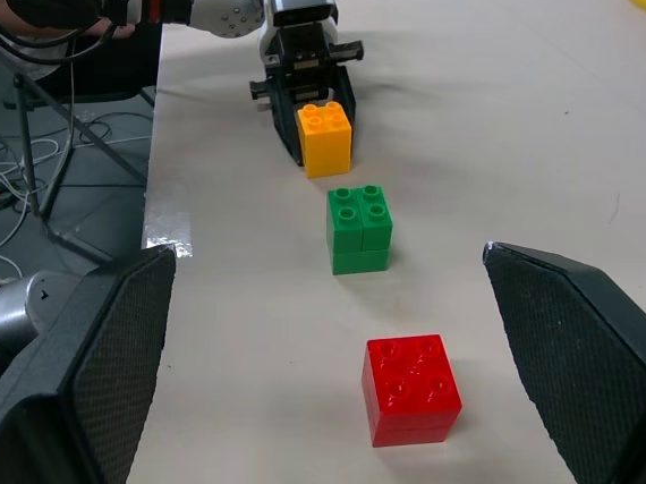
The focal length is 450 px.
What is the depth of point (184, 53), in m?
0.455
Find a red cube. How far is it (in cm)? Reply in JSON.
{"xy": [413, 390], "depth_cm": 16.0}
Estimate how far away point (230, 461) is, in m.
0.183
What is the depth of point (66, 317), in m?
0.065
